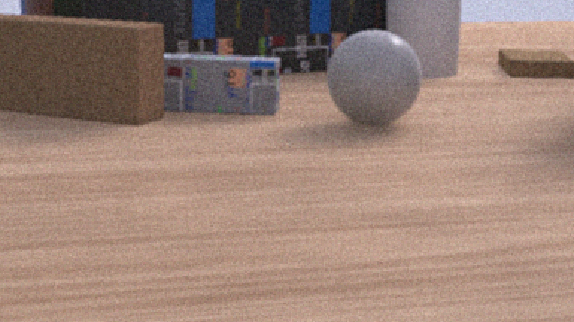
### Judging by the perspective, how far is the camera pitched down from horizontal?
13 deg

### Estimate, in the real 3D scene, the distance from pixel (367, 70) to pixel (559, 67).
8.3 in

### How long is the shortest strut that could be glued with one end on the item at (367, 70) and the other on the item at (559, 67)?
6.2 in

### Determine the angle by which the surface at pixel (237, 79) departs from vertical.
0 deg

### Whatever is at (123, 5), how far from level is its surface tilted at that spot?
90 deg

